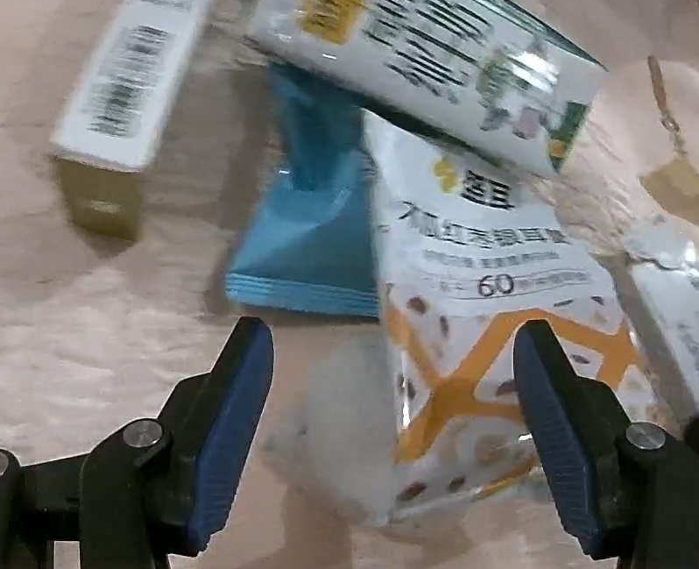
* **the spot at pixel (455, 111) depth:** 15.6 centimetres.
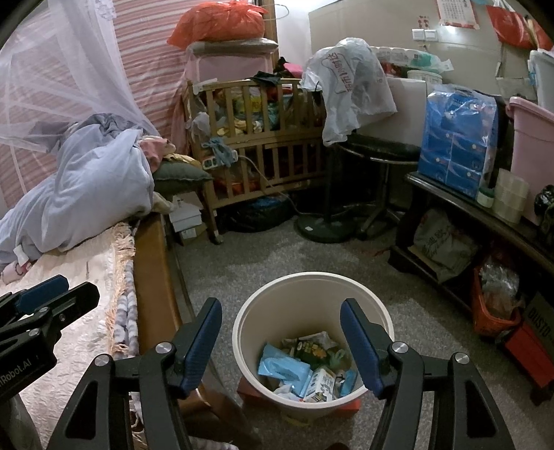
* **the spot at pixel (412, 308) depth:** 71.2 centimetres.
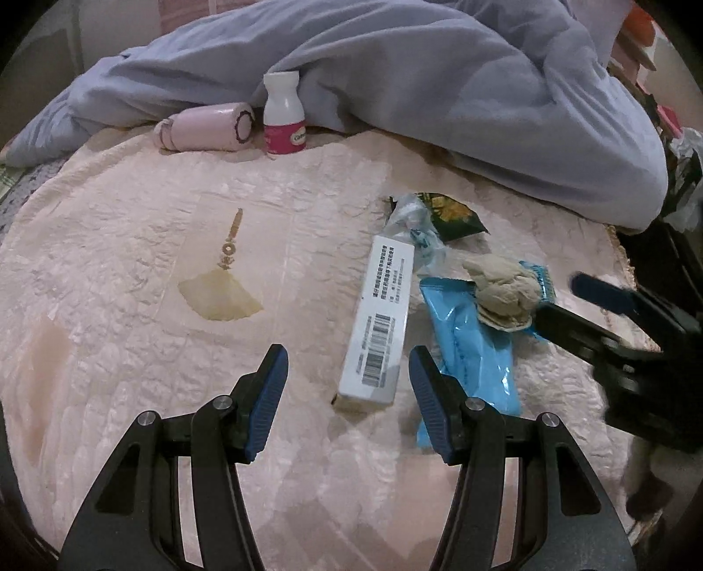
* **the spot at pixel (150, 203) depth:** 23.1 centimetres.
